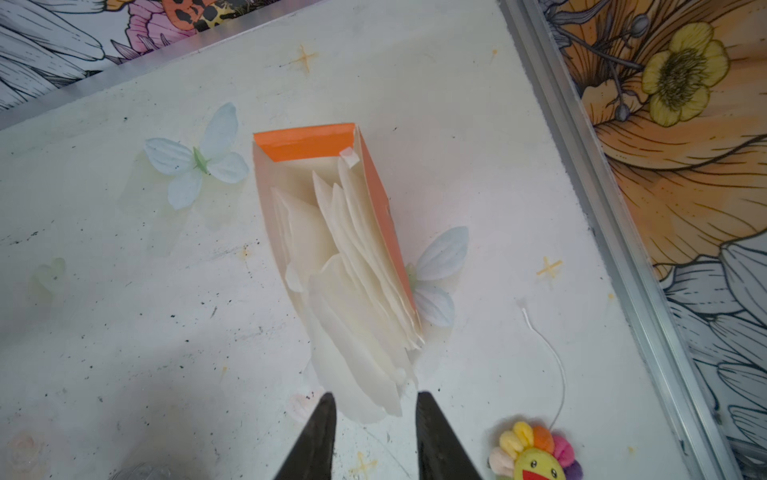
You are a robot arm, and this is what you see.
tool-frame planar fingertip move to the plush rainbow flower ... Right 0.13 metres; down 0.14 metres.
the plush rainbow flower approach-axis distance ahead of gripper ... 0.06 metres.
